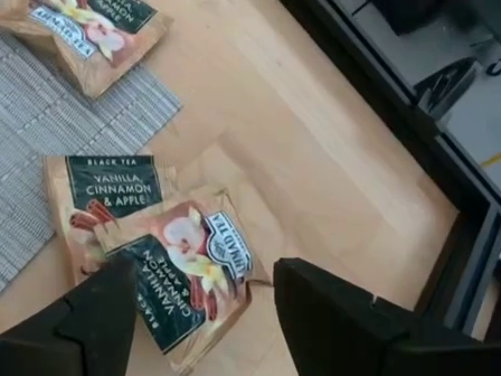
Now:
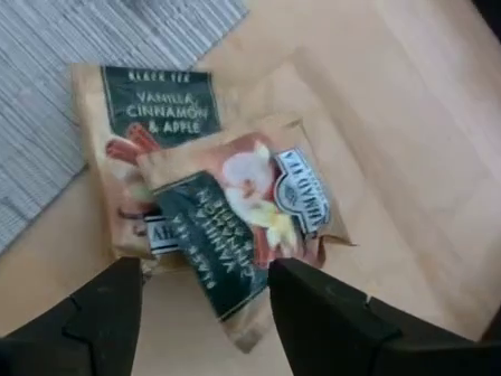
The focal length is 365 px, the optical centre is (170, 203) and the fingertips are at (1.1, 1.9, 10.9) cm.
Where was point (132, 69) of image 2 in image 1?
[90, 157]
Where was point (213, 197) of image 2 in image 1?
[156, 255]
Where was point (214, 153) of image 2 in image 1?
[156, 220]
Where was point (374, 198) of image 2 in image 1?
[292, 246]
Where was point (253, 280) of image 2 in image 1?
[190, 319]
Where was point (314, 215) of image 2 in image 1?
[239, 264]
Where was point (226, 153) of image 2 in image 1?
[166, 219]
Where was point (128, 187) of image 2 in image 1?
[88, 250]
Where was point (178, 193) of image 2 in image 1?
[128, 253]
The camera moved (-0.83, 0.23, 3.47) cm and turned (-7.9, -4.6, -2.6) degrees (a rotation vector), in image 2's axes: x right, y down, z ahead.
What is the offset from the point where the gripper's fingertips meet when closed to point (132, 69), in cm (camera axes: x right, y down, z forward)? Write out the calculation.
Same point in image 1: (90, 157)
Lens distortion: small
Without the rotation = (90, 157) rotated by (7.9, 4.6, 2.6) degrees = (122, 103)
Shift in y = 103 - 69 = 34 px
Pixels from centre = 103 - 203 = -100 px
Depth = (focal length * move down - pixels from centre * move ahead) / shift = (365 * 0.23 - (-100) * 3.47) / 34 = (83.95 - (-347)) / 34 = 430.95 / 34 = 12.7 cm
Right of the camera = (x - centre x) * depth / focal length = (132 - 170) * 12.7 / 365 = -1.3 cm
Down from the camera = (y - centre y) * depth / focal length = (69 - 203) * 12.7 / 365 = -4.7 cm
From the fingertips = (right, down, depth) - fingertips = (-1.3, -4.7, 12.7) - (1.1, 1.9, 10.9) = (-2.4, -6.6, 1.8) cm
Would the fingertips close on that exact spot? no
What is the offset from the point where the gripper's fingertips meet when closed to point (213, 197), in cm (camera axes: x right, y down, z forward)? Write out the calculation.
Same point in image 1: (156, 255)
Lens distortion: small
Without the rotation = (156, 255) rotated by (7.9, 4.6, 2.6) degrees = (184, 204)
Shift in x = 184 - 213 = -29 px
Pixels from centre = 184 - 170 = 14 px
Depth = (focal length * move right - pixels from centre * move ahead) / shift = (365 * (-0.83) - 14 * 3.47) / (-29) = (-302.95 - 48.58) / (-29) = -351.53 / (-29) = 12.1 cm
Right of the camera = (x - centre x) * depth / focal length = (213 - 170) * 12.1 / 365 = 1.4 cm
Down from the camera = (y - centre y) * depth / focal length = (197 - 203) * 12.1 / 365 = -0.2 cm
From the fingertips = (right, down, depth) - fingertips = (1.4, -0.2, 12.1) - (1.1, 1.9, 10.9) = (0.3, -2.1, 1.2) cm
Would the fingertips close on that exact spot? no
